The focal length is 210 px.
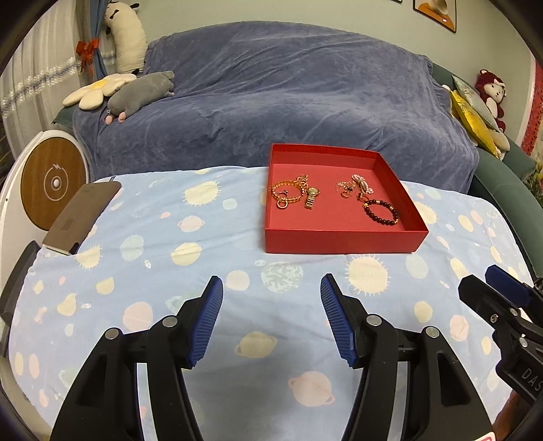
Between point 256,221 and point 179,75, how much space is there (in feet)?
4.287

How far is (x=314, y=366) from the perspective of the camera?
18.6cm

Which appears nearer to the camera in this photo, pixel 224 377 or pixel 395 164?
pixel 224 377

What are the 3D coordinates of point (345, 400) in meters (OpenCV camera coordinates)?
(0.076, 0.180, 0.155)

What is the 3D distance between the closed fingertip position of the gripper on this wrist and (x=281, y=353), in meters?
0.119

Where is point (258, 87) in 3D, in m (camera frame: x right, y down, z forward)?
(-0.077, -0.741, 0.924)

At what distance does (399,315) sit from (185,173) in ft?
1.514

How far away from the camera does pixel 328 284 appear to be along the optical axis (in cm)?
10.7

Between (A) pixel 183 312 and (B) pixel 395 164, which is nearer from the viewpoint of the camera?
(A) pixel 183 312

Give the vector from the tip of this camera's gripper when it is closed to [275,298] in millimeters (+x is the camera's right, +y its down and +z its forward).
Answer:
(3, 49, 111)

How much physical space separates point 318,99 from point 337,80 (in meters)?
0.261

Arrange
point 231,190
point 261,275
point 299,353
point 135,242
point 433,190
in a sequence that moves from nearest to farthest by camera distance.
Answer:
1. point 299,353
2. point 261,275
3. point 135,242
4. point 231,190
5. point 433,190

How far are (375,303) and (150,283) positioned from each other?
29.6 cm

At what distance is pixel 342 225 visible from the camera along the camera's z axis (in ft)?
1.066

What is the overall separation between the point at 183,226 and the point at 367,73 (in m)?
1.295

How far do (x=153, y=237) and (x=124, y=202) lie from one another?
14.6cm

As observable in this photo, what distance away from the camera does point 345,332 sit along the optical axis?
74 mm

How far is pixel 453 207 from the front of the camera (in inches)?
14.55

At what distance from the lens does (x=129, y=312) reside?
0.210 m

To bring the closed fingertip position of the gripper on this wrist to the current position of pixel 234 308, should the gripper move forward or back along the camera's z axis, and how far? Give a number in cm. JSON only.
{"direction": "forward", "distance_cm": 10.1}

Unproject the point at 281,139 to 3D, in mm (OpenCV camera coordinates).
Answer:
(32, -346, 767)

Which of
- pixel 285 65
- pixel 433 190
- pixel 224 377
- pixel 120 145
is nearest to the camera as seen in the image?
pixel 224 377

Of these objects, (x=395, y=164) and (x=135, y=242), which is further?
(x=395, y=164)

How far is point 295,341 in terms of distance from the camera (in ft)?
0.676

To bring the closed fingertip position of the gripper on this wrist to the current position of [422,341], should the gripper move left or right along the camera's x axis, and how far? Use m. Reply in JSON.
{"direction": "right", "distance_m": 0.057}

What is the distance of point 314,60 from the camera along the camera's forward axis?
2.877 ft

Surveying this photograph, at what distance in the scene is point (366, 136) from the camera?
29.01 inches
